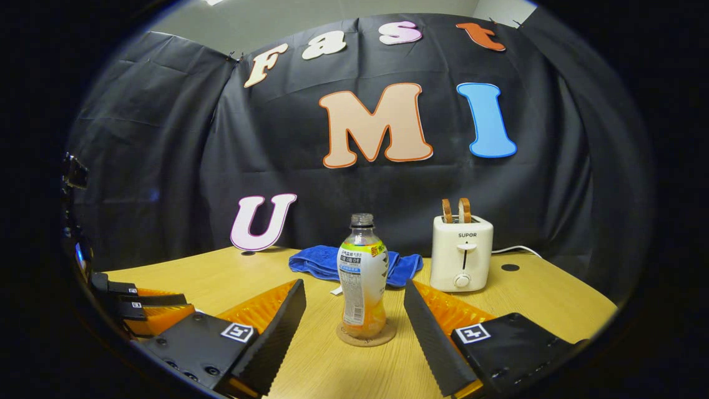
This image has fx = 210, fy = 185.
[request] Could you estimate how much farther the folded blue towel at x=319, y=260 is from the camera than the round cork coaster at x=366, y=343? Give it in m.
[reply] The distance from the camera to the folded blue towel at x=319, y=260 exceeds that to the round cork coaster at x=366, y=343 by 0.318 metres.
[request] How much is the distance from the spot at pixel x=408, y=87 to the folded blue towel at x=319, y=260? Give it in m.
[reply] As the crow flies, the spot at pixel x=408, y=87 to the folded blue towel at x=319, y=260 is 0.709 metres.
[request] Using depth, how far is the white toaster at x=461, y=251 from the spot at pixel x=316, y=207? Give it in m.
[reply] From the white toaster at x=461, y=251 to the spot at pixel x=316, y=207 it is 0.579 metres.
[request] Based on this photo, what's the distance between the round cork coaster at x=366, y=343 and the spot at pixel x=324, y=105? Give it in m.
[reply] Taking depth into account, the round cork coaster at x=366, y=343 and the spot at pixel x=324, y=105 are 0.790 metres apart.
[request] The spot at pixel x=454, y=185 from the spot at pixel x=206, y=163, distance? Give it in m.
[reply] Measured in 3D, the distance from the spot at pixel x=454, y=185 to the spot at pixel x=206, y=163 is 1.151 metres.
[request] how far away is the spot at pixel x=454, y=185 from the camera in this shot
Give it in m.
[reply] In this image, the depth of the spot at pixel x=454, y=185 is roughly 0.598 metres.
